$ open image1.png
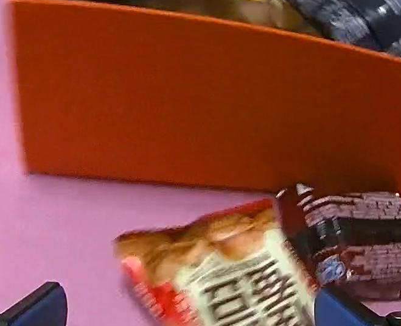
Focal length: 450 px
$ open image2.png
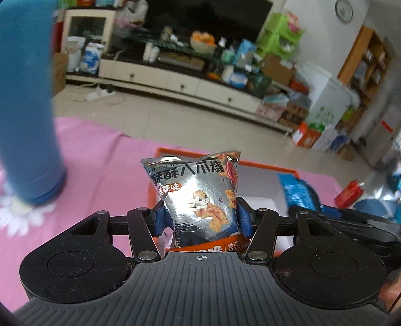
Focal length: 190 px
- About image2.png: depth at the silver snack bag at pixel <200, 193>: 124 mm.
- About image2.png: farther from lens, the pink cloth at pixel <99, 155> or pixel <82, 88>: Pixel <82, 88>.
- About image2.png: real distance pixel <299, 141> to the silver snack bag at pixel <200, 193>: 1898 mm.
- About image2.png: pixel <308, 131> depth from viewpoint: 1657 mm.
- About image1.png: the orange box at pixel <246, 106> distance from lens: 183 mm.
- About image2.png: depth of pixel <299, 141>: 1740 mm.
